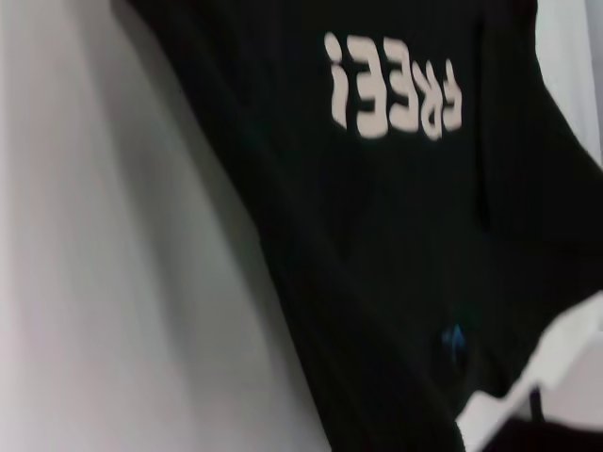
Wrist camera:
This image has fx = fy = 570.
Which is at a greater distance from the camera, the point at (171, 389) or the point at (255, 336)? point at (255, 336)
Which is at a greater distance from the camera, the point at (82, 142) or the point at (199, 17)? point at (199, 17)
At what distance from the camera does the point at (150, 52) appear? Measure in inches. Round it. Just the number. 8
